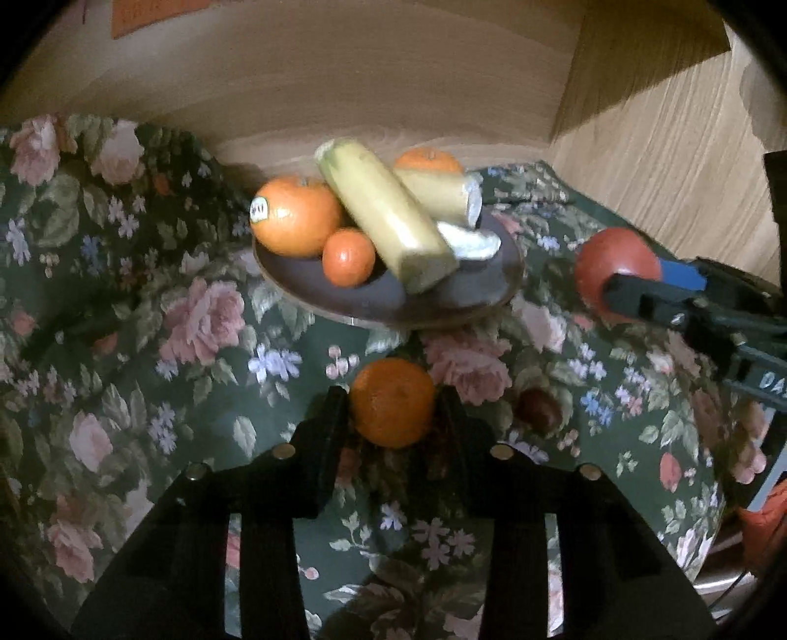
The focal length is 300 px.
**Question:** Is the orange at (392,394)'s width under 1.4 centimeters?
**Answer:** nope

**Question:** Based on this photo, what's the distance between the orange at (392,394) and the big dark-red round fruit at (616,249) (cm)? No need to be exact. Digits only.
**Answer:** 12

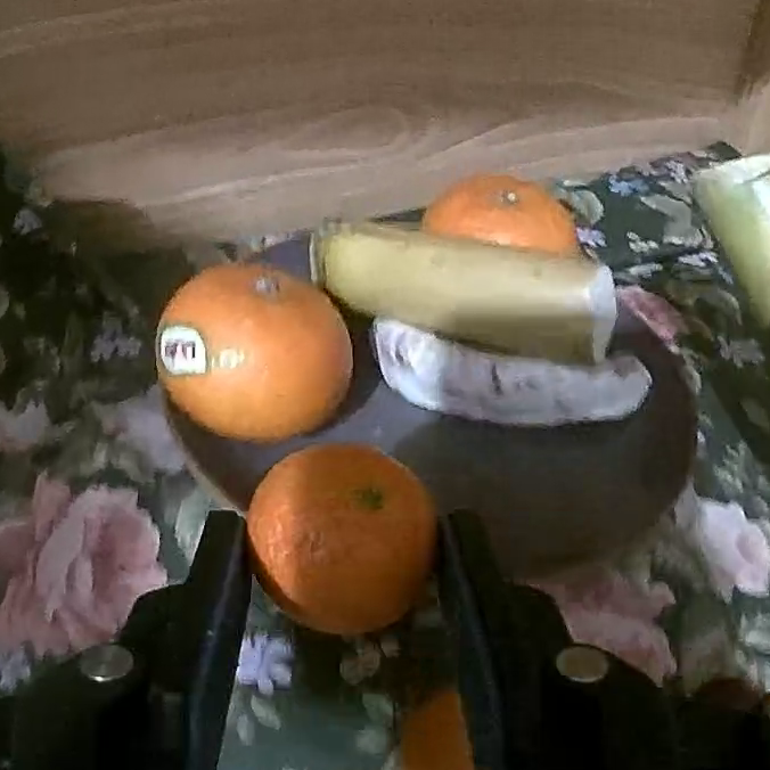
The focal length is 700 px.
**Question:** Based on this photo, what's the distance between the orange at (254,351) and the dark plate at (558,494) (cm)? No need to be exact. Digits only.
**Answer:** 11

